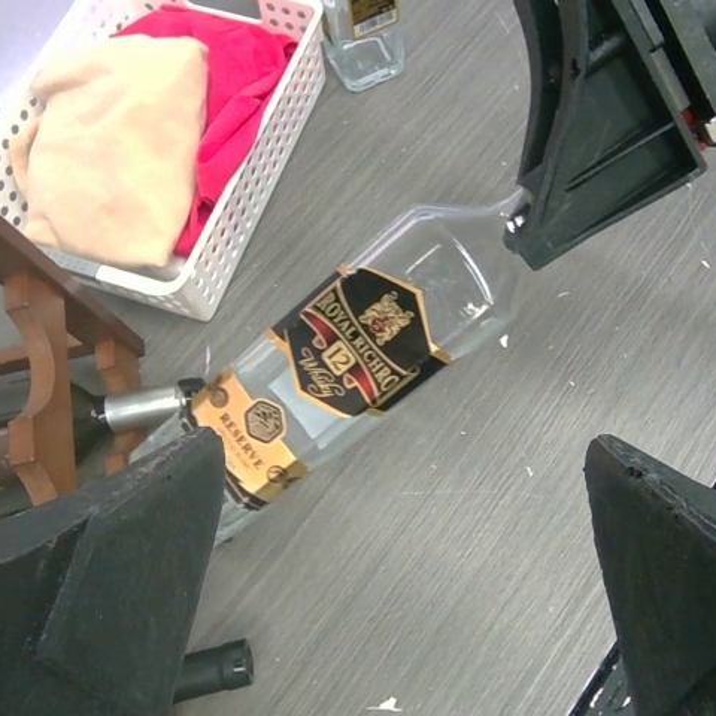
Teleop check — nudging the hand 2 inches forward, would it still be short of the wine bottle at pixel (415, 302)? Yes.
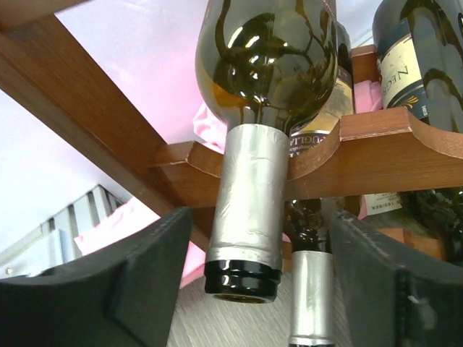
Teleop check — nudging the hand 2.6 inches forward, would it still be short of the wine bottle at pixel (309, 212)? No.
